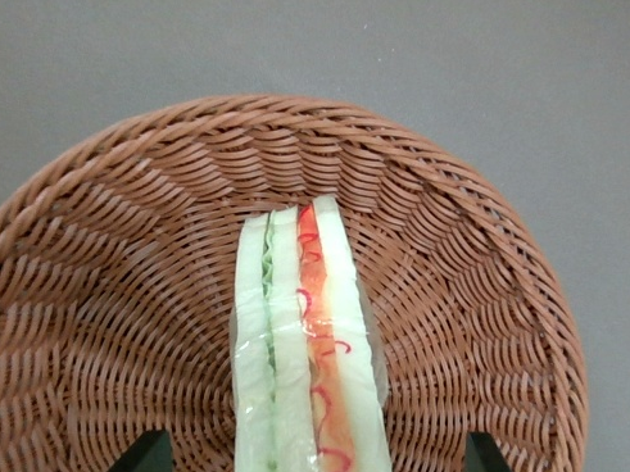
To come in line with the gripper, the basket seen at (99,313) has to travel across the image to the right.
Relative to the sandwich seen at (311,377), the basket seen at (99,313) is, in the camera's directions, 12 centimeters to the left, 2 centimeters up and 9 centimeters forward.
